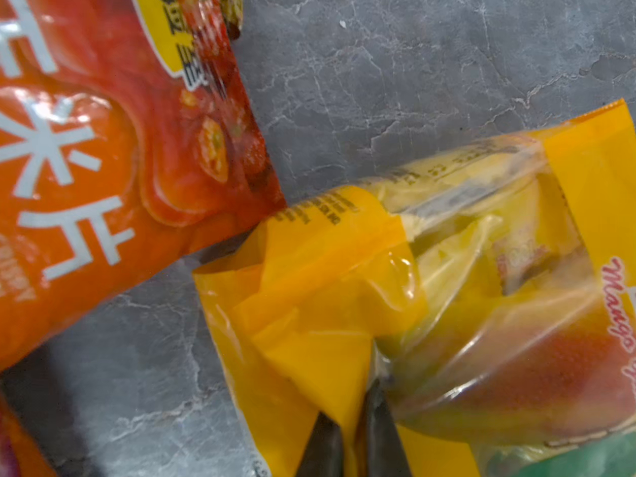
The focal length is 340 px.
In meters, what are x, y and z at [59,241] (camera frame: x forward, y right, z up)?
(0.075, -0.051, 0.000)

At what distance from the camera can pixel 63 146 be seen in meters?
0.072

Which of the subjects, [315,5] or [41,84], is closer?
[41,84]

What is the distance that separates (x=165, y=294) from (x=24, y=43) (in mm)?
76

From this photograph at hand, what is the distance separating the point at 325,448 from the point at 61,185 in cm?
7.1

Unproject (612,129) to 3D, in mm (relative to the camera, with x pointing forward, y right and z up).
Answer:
(95, 91, 31)

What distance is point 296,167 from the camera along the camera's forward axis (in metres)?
0.137

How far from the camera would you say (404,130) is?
0.506 ft

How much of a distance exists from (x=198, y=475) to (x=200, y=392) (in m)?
0.026

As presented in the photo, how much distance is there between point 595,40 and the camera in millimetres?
202

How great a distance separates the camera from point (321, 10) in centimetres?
13.8

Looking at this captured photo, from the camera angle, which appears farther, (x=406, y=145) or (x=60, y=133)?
(x=406, y=145)

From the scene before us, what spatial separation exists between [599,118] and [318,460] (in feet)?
0.381

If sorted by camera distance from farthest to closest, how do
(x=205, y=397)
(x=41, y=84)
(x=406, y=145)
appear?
(x=406, y=145)
(x=205, y=397)
(x=41, y=84)

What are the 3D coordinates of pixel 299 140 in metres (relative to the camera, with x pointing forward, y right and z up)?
(0.137, -0.006, 0.037)

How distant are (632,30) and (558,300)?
0.835 ft

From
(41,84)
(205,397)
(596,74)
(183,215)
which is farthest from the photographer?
(596,74)

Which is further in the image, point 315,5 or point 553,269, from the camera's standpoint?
point 315,5

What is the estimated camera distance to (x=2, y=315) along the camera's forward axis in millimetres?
73

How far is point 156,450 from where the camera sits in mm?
123

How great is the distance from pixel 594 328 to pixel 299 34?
0.139 metres

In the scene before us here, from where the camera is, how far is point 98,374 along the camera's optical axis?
4.59 inches

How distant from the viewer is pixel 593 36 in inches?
7.91
